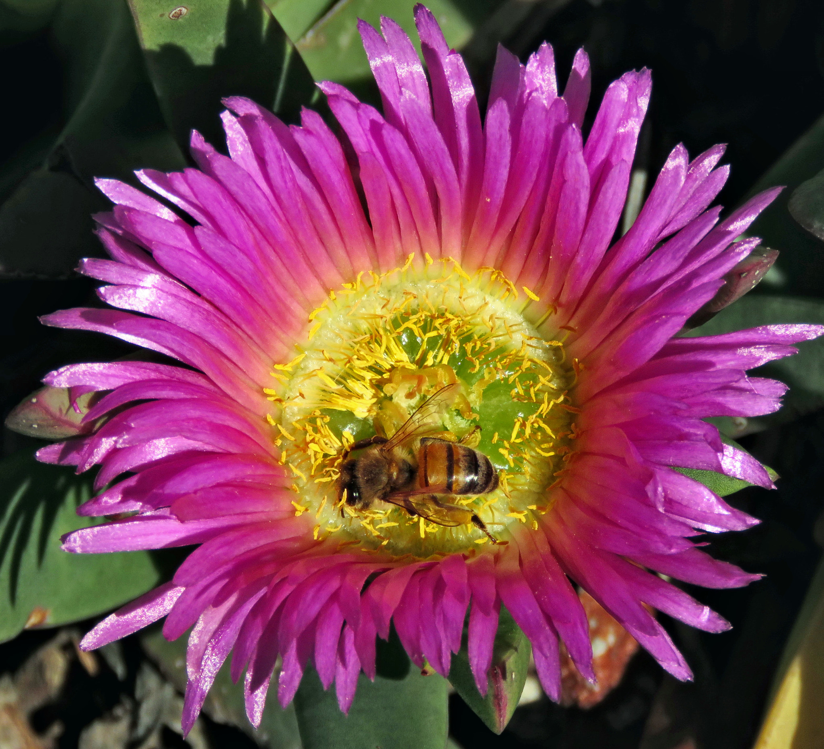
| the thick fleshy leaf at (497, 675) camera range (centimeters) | 9.9 |
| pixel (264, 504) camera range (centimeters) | 11.1 |
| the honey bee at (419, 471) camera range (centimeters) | 11.1 |
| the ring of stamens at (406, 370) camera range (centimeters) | 12.3 |
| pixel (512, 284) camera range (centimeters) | 12.0 |
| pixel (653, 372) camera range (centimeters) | 10.3 |
